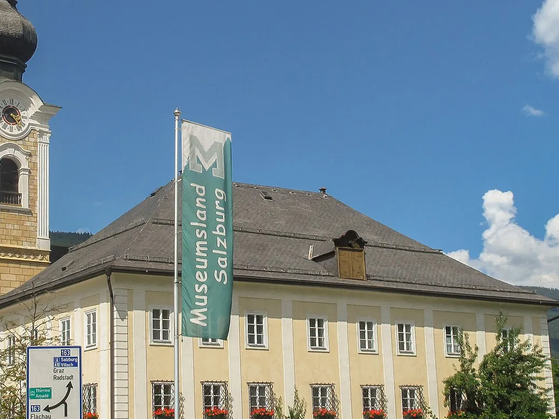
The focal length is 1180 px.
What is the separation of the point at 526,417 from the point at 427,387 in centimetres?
588

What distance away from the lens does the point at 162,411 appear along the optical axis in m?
37.9

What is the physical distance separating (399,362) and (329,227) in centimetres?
675

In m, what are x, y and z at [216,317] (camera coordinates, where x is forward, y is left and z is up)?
(30.16, 1.61, -2.72)

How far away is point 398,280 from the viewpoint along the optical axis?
45.4m

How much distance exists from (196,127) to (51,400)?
8907mm

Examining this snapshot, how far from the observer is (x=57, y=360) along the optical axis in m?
24.3

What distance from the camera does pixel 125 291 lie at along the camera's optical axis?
38.2 metres

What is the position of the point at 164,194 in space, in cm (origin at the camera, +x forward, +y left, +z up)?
(4512, 439, 57)

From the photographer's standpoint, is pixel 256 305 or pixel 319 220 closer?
pixel 256 305

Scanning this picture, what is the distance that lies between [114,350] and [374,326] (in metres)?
10.8

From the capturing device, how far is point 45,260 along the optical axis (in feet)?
166

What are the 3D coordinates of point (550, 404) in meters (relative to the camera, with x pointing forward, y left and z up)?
(46.59, -10.41, -7.49)

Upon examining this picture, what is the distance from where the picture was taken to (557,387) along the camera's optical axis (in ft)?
207

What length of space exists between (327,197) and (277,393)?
13.1 meters

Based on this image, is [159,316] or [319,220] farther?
[319,220]

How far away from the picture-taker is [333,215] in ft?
163

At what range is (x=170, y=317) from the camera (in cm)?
3939

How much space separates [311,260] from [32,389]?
69.5 feet

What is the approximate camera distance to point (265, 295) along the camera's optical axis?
136 ft

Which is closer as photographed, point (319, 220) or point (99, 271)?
point (99, 271)
